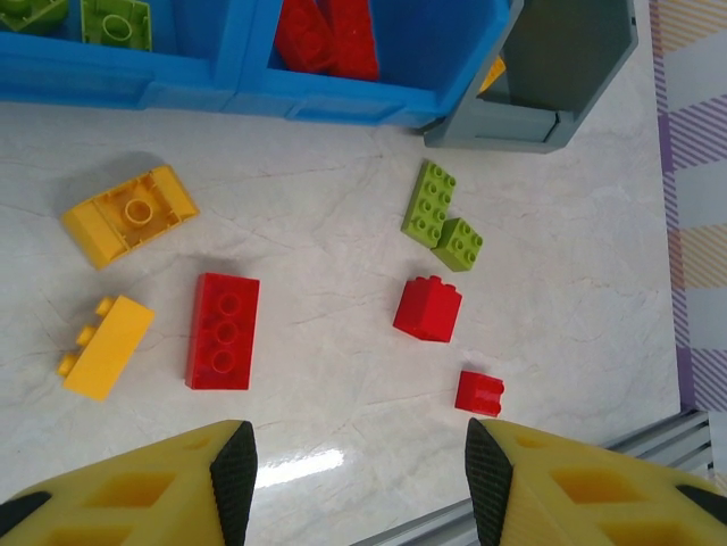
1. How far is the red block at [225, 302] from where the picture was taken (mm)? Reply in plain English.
The camera sees the red block at [225, 302] at a depth of 254 millimetres.
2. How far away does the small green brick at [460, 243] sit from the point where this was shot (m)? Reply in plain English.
From where the picture was taken, the small green brick at [460, 243] is about 0.357 metres away.
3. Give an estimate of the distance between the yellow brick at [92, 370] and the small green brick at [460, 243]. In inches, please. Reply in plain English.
The real-world distance between the yellow brick at [92, 370] and the small green brick at [460, 243] is approximately 10.4 inches.
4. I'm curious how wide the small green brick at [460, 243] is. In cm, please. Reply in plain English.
The small green brick at [460, 243] measures 3.4 centimetres across.
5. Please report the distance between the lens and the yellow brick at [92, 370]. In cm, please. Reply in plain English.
The camera is separated from the yellow brick at [92, 370] by 20.6 centimetres.
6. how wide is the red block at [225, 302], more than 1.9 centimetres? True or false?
true
